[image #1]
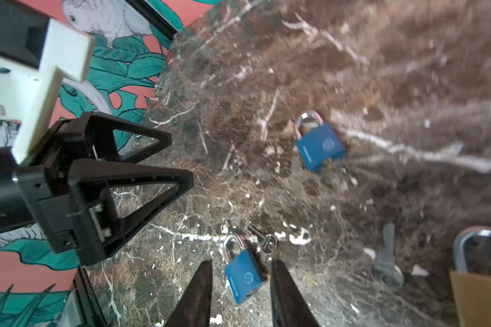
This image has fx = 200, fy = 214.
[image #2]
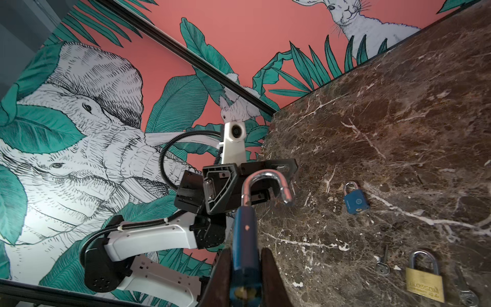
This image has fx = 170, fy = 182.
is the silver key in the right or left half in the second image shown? right
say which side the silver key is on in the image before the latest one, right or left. right
